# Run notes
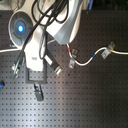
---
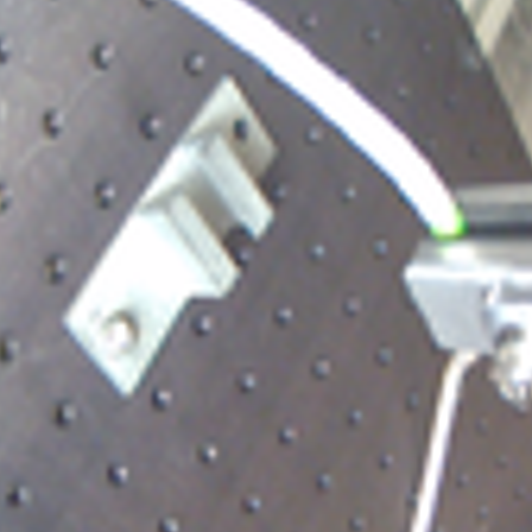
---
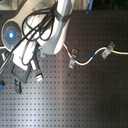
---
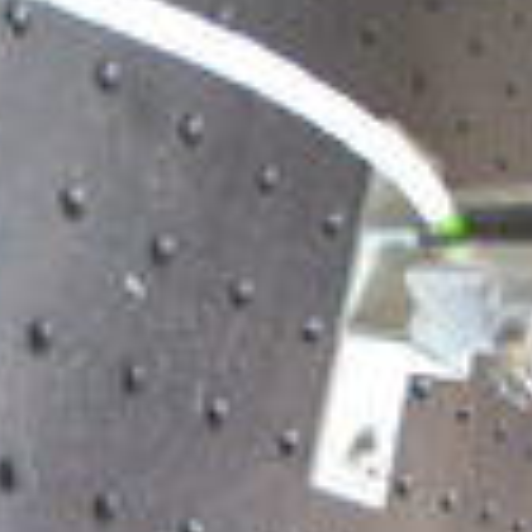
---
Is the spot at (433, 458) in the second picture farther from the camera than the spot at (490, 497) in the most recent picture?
yes
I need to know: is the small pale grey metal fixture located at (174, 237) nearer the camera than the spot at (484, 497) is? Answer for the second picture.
yes
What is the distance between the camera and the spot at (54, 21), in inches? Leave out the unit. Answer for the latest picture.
5.5
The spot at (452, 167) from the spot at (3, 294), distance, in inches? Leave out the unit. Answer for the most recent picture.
5.8
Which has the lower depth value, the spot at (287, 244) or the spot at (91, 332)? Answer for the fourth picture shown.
spot at (91, 332)
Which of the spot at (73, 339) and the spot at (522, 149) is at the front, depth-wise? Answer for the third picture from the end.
spot at (73, 339)
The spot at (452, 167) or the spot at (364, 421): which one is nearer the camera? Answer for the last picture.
spot at (364, 421)
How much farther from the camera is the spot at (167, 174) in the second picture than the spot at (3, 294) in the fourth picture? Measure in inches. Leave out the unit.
3.4
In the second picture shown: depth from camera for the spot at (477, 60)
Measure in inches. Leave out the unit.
12.4
